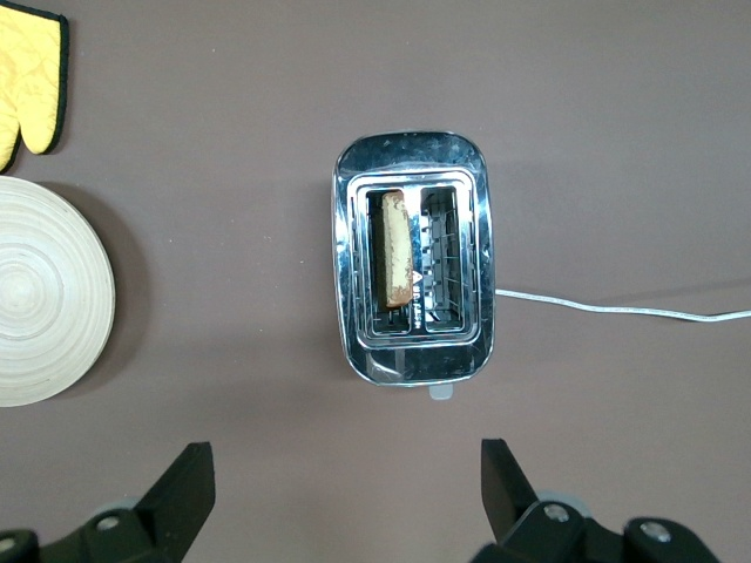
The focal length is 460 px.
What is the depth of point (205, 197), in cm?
61.8
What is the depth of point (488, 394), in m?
0.630
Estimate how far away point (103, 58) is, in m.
0.608
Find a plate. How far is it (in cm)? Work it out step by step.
Position in the image: (55, 272)
Endpoints: (57, 195), (57, 393)
Span in the image = 393 - 195 = 198 px
True span ≈ 26.3 cm
Depth = focal length · true span / span in the image = 460 · 26.3 / 198 = 61.1 cm
